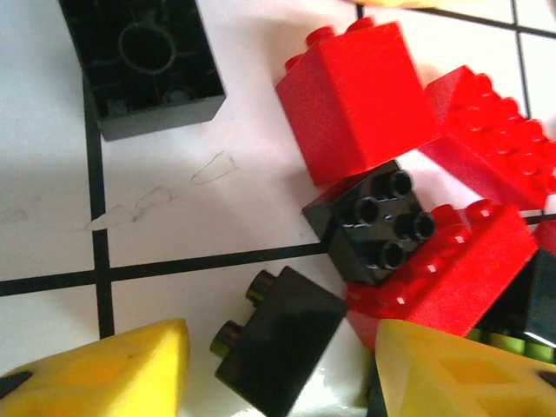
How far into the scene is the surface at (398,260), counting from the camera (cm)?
10.7 cm from the camera.
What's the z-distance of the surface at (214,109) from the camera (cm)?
9.8 cm.
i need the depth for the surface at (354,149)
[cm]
9.7 cm.
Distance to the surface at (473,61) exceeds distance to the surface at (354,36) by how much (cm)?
Around 6.5 cm, I think.
